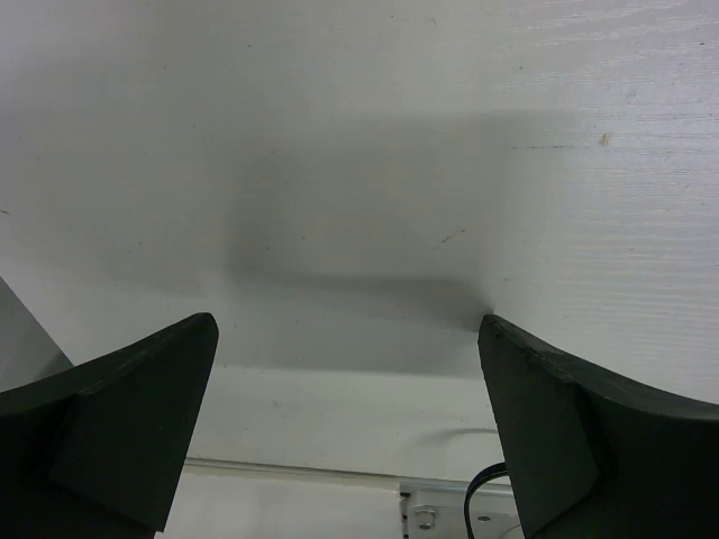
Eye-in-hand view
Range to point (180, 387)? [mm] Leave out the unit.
123
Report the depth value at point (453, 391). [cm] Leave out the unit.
17.9
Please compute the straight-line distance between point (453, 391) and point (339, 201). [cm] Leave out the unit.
9.5
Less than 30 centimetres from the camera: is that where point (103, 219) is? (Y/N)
Y
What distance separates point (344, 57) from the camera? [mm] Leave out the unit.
107
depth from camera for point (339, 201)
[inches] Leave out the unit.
5.2
